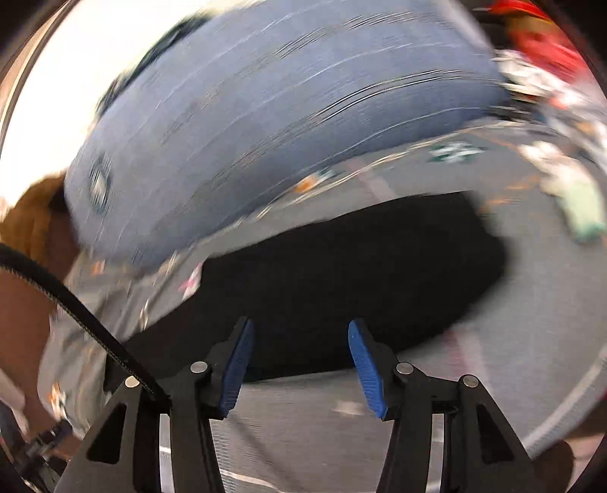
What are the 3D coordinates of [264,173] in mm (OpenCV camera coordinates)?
(-68, -171, 425)

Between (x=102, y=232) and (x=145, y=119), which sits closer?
(x=145, y=119)

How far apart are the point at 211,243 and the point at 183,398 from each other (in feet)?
1.382

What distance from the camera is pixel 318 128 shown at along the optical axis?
1.226 ft

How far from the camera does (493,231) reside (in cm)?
16.7

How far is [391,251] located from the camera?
7.71 inches

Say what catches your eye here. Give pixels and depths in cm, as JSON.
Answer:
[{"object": "pants", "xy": [342, 281], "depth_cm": 19.1}]

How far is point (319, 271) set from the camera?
8.04 inches

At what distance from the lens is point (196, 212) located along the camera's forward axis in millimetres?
468

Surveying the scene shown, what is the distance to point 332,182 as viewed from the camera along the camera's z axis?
37.1 cm

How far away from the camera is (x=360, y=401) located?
0.499 ft

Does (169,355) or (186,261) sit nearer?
(169,355)

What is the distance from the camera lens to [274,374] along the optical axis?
0.185 metres

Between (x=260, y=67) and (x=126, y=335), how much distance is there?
2.023 ft

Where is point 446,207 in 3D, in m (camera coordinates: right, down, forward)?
(0.153, -0.057, 0.205)

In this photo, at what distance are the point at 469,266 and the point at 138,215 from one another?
0.635m

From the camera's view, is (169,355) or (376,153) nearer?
(169,355)

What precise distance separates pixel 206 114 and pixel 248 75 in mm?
112
